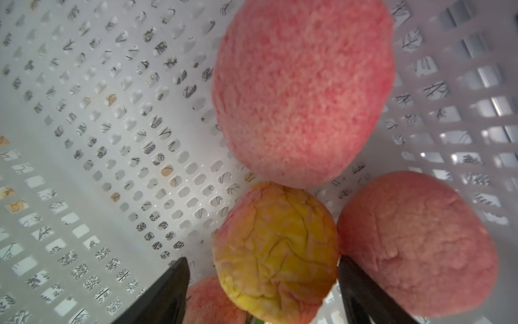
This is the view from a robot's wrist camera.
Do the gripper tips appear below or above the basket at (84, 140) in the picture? below
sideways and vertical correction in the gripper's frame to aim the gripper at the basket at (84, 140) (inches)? left by 5.2 in / up by 1.7 in
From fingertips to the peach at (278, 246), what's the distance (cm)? approx. 2.2 cm
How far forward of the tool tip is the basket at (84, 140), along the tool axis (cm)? approx. 6.3 cm
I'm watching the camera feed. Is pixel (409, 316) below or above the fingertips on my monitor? below
